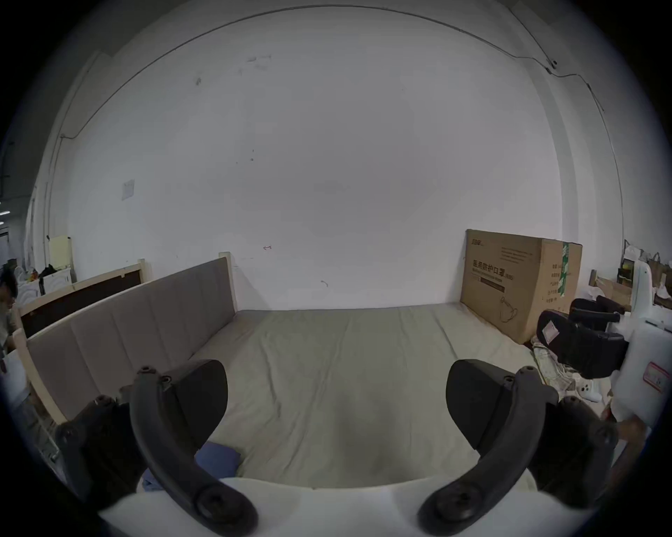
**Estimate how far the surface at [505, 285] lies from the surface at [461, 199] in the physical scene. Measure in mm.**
601

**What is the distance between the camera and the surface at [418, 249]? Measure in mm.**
1128

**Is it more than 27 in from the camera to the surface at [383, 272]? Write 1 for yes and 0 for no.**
1

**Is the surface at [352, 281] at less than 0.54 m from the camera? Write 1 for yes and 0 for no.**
0

